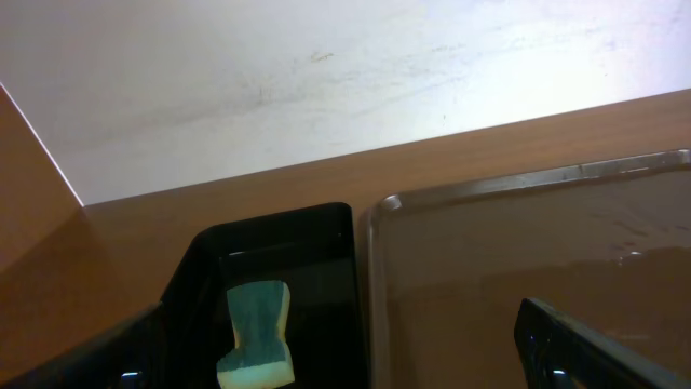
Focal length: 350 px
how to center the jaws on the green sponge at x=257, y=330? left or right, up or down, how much left 0.072 meters, then down 0.151 meters
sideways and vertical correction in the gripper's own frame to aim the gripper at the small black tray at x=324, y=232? left 0.027 meters, then down 0.151 meters
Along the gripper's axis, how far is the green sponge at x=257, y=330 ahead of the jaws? 0.135 meters
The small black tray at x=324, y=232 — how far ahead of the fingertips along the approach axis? 0.282 meters
